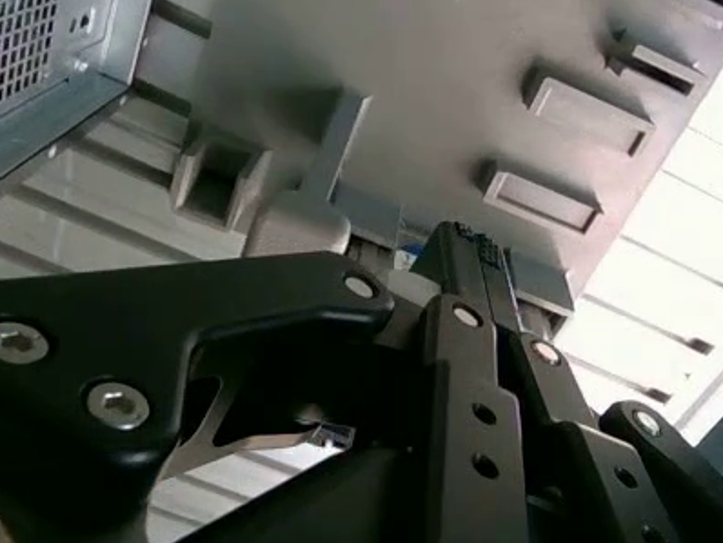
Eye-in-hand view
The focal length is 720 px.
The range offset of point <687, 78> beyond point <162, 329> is 0.209 m.
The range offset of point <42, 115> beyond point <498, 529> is 0.207 m.
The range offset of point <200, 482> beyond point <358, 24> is 0.154 m.
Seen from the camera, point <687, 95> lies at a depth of 0.299 m.
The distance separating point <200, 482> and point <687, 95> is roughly 0.371 m.
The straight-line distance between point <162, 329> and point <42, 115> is 0.226 m.
